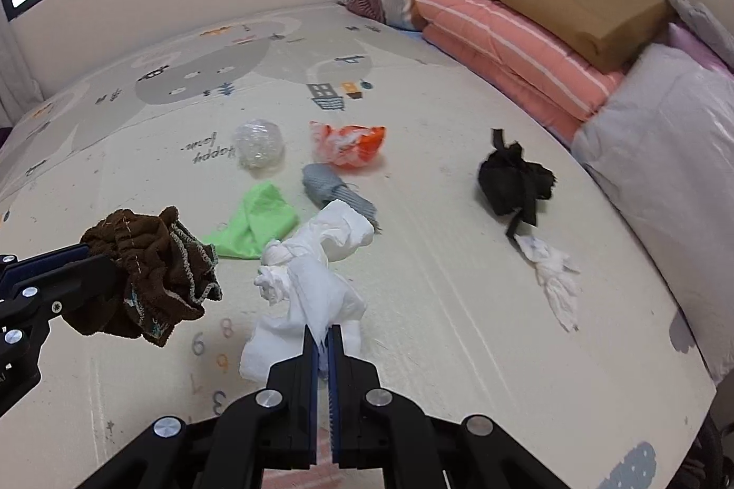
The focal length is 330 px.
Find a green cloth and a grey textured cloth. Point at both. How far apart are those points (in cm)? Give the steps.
Green cloth: at (263, 217), depth: about 36.5 cm
Grey textured cloth: at (322, 184), depth: about 37.8 cm
Offset in the image plane: about 7.8 cm
Depth offset = 37.8 - 36.5 = 1.3 cm
Total distance = sqrt(offset in the image plane^2 + depth offset^2) = sqrt(7.8^2 + 1.3^2) = 7.9 cm
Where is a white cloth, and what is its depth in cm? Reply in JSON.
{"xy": [550, 263], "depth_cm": 30.5}
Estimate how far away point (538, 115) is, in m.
0.50
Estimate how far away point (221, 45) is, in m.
0.84
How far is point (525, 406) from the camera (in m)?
0.24
